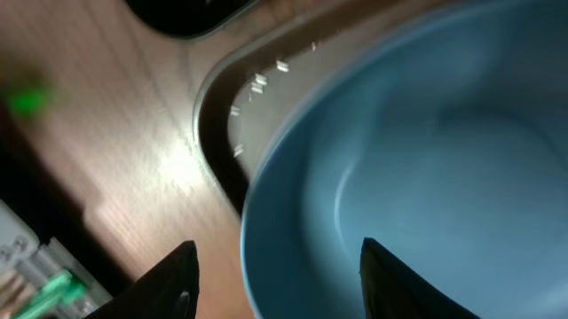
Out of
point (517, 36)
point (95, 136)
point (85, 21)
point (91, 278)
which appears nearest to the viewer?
point (517, 36)

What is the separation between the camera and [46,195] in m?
0.204

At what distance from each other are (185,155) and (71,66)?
0.270 feet

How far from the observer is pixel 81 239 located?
0.212 m

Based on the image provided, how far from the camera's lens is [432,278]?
0.558ft

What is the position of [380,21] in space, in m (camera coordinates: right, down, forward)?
(0.045, -0.062, 0.130)

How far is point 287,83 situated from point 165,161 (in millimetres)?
91

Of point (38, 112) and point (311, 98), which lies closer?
point (311, 98)

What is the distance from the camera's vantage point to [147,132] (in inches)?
6.79

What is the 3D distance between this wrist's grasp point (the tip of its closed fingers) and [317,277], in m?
0.081

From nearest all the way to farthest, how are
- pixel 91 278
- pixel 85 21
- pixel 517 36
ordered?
pixel 517 36 → pixel 85 21 → pixel 91 278

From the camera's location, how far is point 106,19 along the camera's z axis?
0.499 feet

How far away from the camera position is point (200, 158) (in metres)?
0.172

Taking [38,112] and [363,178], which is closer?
[363,178]

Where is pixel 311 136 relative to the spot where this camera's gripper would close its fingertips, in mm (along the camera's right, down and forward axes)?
(15, -46, 50)

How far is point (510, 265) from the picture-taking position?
160 millimetres

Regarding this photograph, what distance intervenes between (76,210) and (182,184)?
3.59 inches

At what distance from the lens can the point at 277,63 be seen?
144 millimetres

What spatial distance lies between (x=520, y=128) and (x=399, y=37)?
72mm

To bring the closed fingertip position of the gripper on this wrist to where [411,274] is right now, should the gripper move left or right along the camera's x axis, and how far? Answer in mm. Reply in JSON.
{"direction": "right", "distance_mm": 34}

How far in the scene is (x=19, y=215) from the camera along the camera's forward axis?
0.602 feet

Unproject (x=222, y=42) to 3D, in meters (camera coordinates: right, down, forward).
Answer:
(-0.030, -0.059, 0.145)

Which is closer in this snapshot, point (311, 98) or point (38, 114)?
point (311, 98)

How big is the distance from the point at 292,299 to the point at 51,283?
0.180 m

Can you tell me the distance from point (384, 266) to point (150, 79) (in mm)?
149

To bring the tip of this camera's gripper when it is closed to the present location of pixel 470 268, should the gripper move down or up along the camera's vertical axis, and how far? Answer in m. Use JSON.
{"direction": "down", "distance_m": 0.028}

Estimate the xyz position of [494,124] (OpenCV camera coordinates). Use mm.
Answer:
(101, -16, 135)
